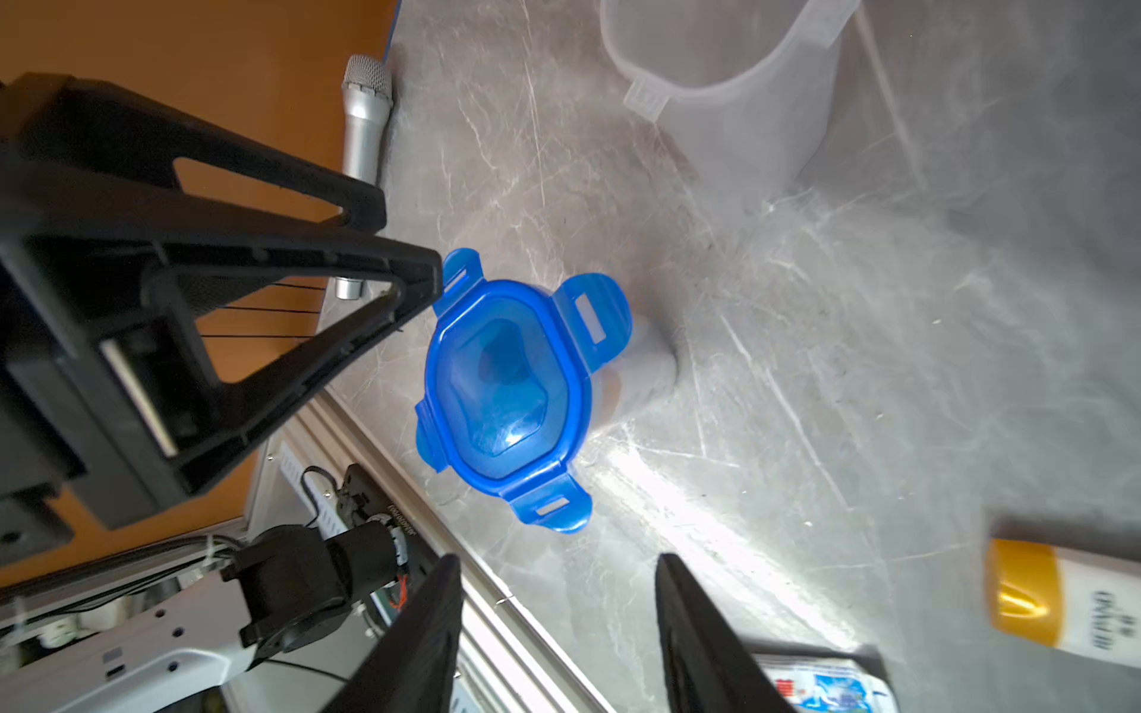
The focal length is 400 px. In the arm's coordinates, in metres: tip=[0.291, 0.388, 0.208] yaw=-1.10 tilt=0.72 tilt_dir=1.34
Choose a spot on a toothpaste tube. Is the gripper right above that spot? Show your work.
Toothpaste tube: pixel (818, 684)
Spot straight below the gripper: (728, 428)
Gap right in the image ≈ 0.051 m
Gap up in the image ≈ -0.127 m
Image right, in the arm's axes = (cos(yaw), sin(yaw)) = (cos(-1.10), sin(-1.10)) = (0.454, -0.891)
Image up, in the arm's axes = (-sin(yaw), cos(yaw)) = (0.891, 0.454)
Move = gap right × image right + gap up × image up = 0.051 × (0.454, -0.891) + (-0.127) × (0.891, 0.454) = (-0.090, -0.103) m
New position = tip + move = (0.291, 0.388) + (-0.090, -0.103) = (0.201, 0.285) m
Distance to move = √((-0.090)² + (-0.103)²) = 0.137 m
Lined up (within 0.02 m)? 0.137 ≥ 0.02, so no
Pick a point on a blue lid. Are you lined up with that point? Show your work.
Blue lid: pixel (520, 345)
Spot straight below the gripper: (728, 428)
Gap right in the image ≈ -0.051 m
Gap up in the image ≈ 0.050 m
Image right, in the arm's axes = (cos(yaw), sin(yaw)) = (cos(-1.10), sin(-1.10)) = (0.454, -0.891)
Image up, in the arm's axes = (-sin(yaw), cos(yaw)) = (0.891, 0.454)
Move = gap right × image right + gap up × image up = -0.051 × (0.454, -0.891) + 0.050 × (0.891, 0.454) = (0.021, 0.068) m
New position = tip + move = (0.291, 0.388) + (0.021, 0.068) = (0.312, 0.456) m
Distance to move = √(0.021² + 0.068²) = 0.071 m
Lined up (within 0.02 m)? 0.071 ≥ 0.02, so no
